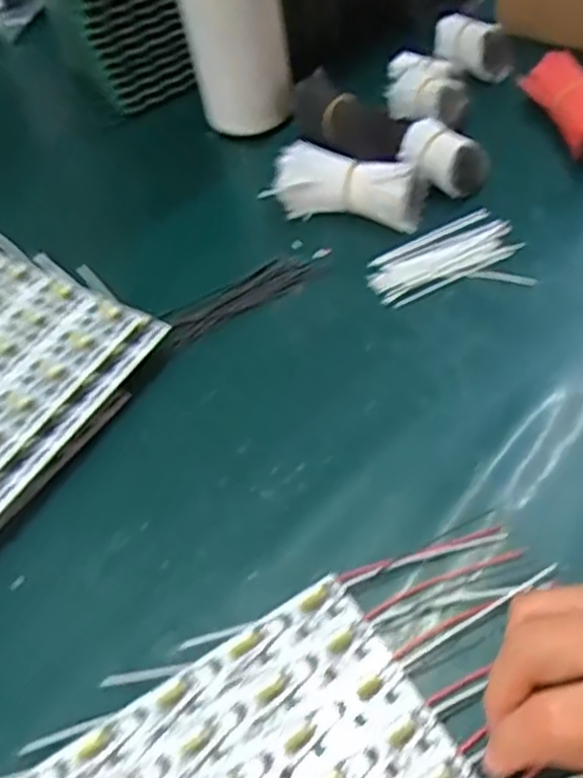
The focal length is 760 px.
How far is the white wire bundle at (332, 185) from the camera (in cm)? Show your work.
Edges: (275, 174), (423, 207)
Real span ~ 9.8 cm
Span in pixels = sqrt((423 - 275)**2 + (207 - 174)**2) = 152 px
Distance from the camera = focal length * real span / span in pixels = 760 * 9.8 / 152 = 49.0 cm
